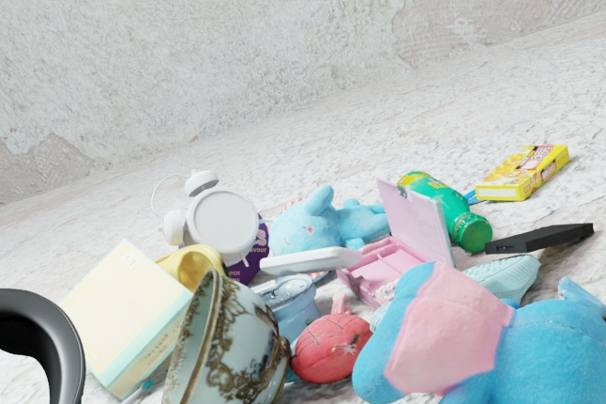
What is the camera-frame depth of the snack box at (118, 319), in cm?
104.8
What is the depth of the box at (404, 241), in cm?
100.5
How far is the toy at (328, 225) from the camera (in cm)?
117.7
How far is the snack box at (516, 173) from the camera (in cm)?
123.2
